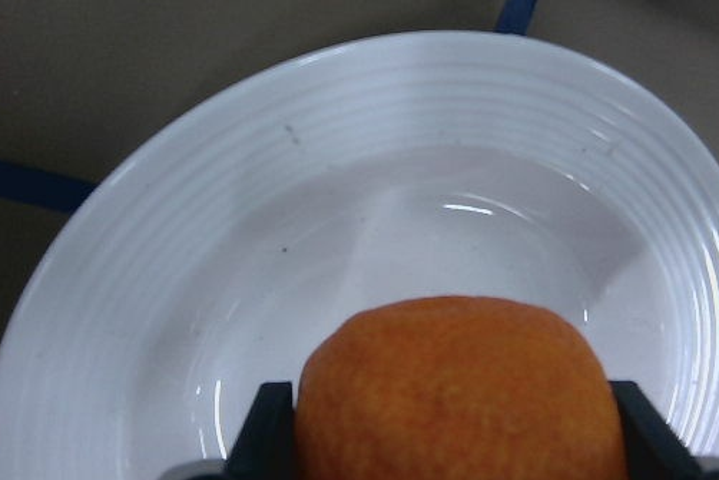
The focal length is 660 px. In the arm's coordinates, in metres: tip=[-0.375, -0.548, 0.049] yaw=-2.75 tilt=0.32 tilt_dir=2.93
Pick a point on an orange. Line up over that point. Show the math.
Orange: at (444, 404)
Going straight down, the gripper lands at: (387, 310)
Error right in the image ≈ -0.011 m (measured parallel to the ground, though from here the point appears right of the landing spot)
Error up in the image ≈ 0.024 m (measured parallel to the ground, though from here the point appears below the landing spot)
Image right, in the arm's axes = (cos(yaw), sin(yaw)) = (cos(-2.75), sin(-2.75)) = (-0.924, -0.382)
Image up, in the arm's axes = (-sin(yaw), cos(yaw)) = (0.382, -0.924)
Move = error right * image right + error up * image up = -0.011 * (-0.924, -0.382) + 0.024 * (0.382, -0.924) = (0.019, -0.018) m
New position = tip + move = (-0.375, -0.548) + (0.019, -0.018) = (-0.356, -0.566) m
Distance to move = sqrt(0.019^2 + (-0.018)^2) = 0.026 m
Already lined up (within 0.02 m)? 0.026 >= 0.02, so no
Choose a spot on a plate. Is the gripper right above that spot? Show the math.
Plate: at (387, 168)
Going straight down, the gripper lands at: (387, 310)
Error right in the image ≈ -0.005 m
Error up in the image ≈ 0.053 m
Image right, in the arm's axes = (cos(yaw), sin(yaw)) = (cos(-2.75), sin(-2.75)) = (-0.924, -0.382)
Image up, in the arm's axes = (-sin(yaw), cos(yaw)) = (0.382, -0.924)
Move = error right * image right + error up * image up = -0.005 * (-0.924, -0.382) + 0.053 * (0.382, -0.924) = (0.025, -0.047) m
New position = tip + move = (-0.375, -0.548) + (0.025, -0.047) = (-0.350, -0.595) m
Distance to move = sqrt(0.025^2 + (-0.047)^2) = 0.053 m
Lined up (within 0.02 m)? 0.053 >= 0.02, so no
